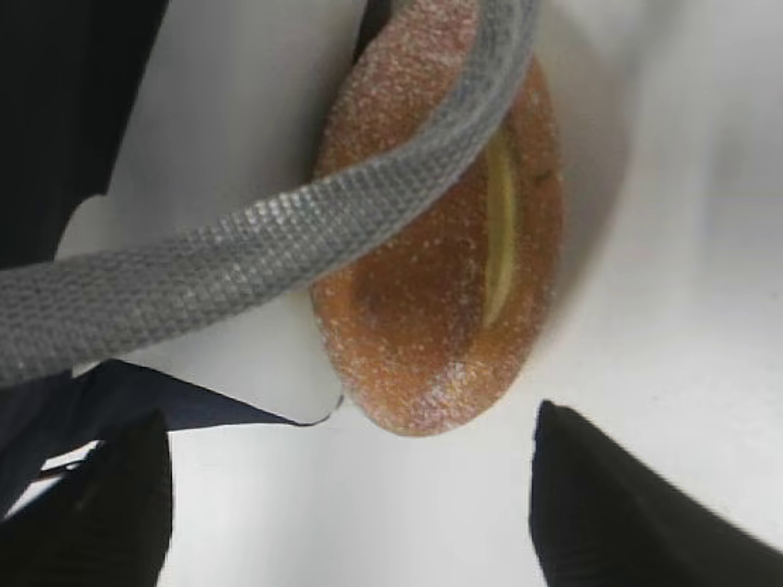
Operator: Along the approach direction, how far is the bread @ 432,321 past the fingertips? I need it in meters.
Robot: 0.044
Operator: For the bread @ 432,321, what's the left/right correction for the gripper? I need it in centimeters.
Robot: right 2.0
